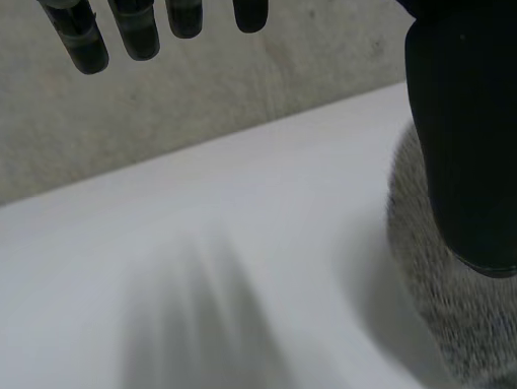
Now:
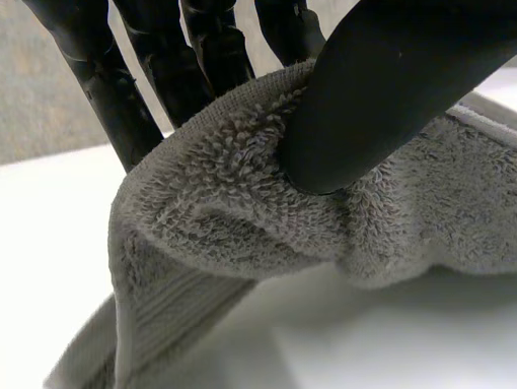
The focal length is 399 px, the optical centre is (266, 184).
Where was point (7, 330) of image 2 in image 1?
out of view
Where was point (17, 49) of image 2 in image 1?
[42, 71]
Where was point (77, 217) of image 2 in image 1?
[135, 266]
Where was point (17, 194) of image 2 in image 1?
[63, 234]
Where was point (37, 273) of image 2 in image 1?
[107, 351]
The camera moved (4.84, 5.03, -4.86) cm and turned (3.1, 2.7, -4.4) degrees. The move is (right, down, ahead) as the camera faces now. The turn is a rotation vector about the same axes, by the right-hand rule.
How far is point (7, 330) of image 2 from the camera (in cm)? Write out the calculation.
Match in image 1: out of view, so can't triangulate
Depth ≈ 25.0 cm
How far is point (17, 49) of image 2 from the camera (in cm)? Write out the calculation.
Match in image 1: (42, 71)
Lens distortion: small
With the camera's turn undone = (42, 71) rotated by (-3.1, -2.7, 4.4) degrees = (29, 74)
Disparity in y = 74 − 49 = 25 px
Pixels from centre = 74 − 184 = -110 px
Depth = (focal length × move down − pixels from centre × move ahead) ÷ disparity = (399 × 5.03 − (-110) × (-4.86)) ÷ 25 = (2006.97 − 534.6) ÷ 25 = 1472.37 ÷ 25 = 58.9 cm
